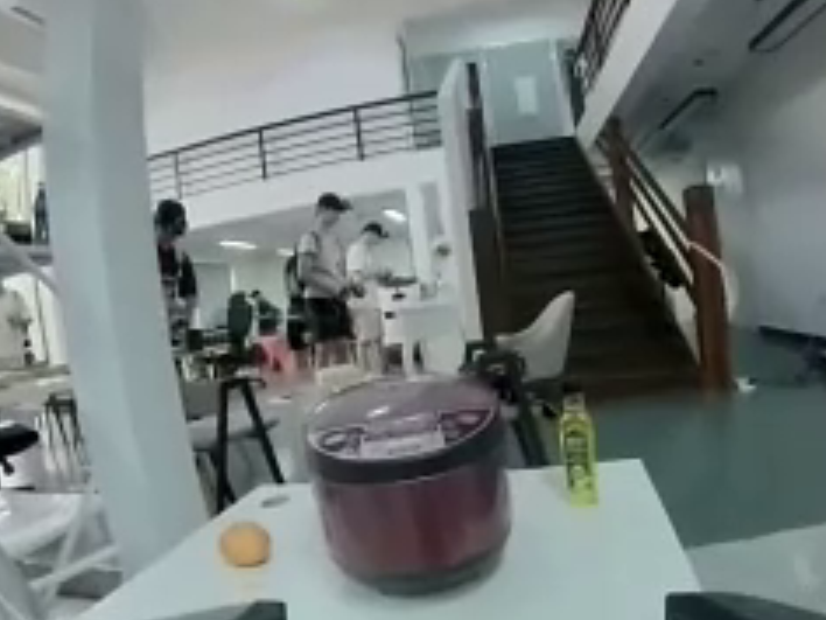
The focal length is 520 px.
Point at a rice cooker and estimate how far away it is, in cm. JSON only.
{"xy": [407, 481], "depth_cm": 52.6}
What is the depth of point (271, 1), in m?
6.228
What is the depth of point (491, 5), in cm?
633.9
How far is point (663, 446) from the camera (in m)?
2.342
